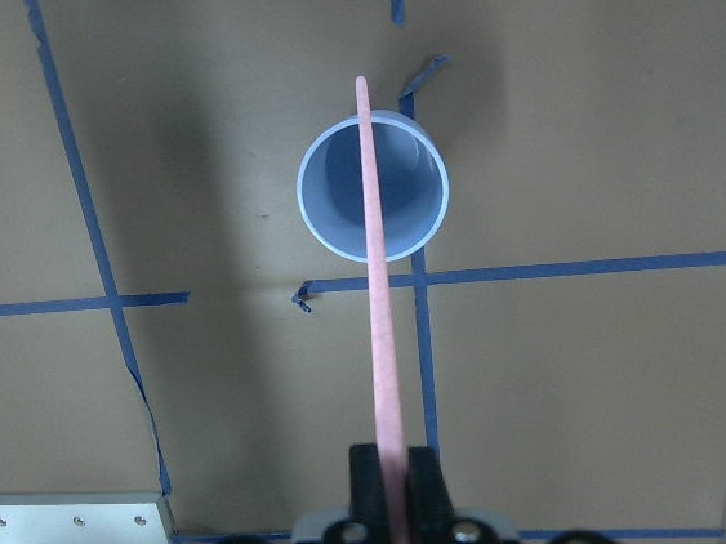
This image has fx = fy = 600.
What's the depth of the spot at (290,456) in this frame in centimeters? -> 51.5
is there a pale-pink chopstick here -> yep
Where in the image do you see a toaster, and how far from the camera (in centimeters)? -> not found
